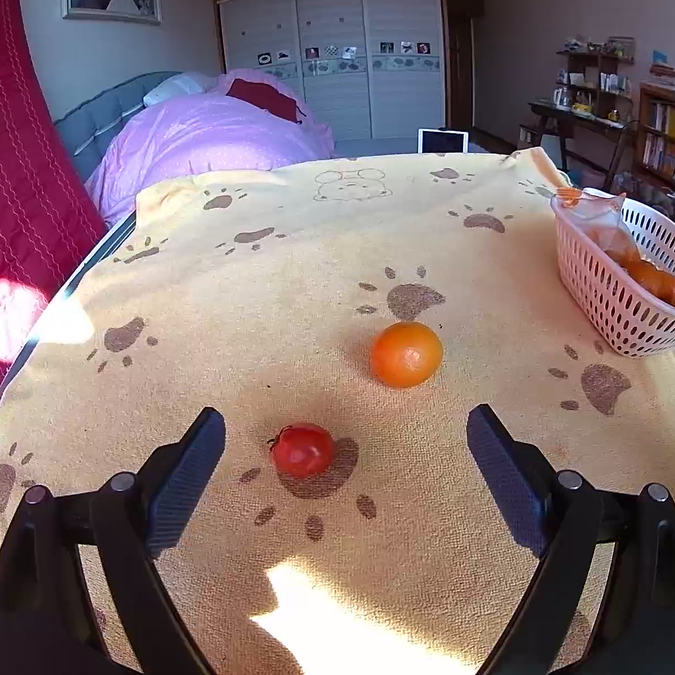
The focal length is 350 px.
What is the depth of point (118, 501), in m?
0.057
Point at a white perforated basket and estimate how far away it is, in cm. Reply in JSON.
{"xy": [625, 304], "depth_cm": 16.6}
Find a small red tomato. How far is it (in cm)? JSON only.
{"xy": [302, 449], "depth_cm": 15.2}
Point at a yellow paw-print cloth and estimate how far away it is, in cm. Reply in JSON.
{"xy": [293, 282], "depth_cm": 28.0}
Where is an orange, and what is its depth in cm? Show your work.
Pixel: (406, 353)
Edge pixels: (370, 355), (442, 355)
Apparent size = 442 − 370 = 72 px
Real size ≈ 4.1 cm
Depth = focal length × real size / apparent size = 350 × 4.1 / 72 = 19.9 cm
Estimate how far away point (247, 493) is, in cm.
15.5
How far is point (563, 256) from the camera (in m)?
0.235
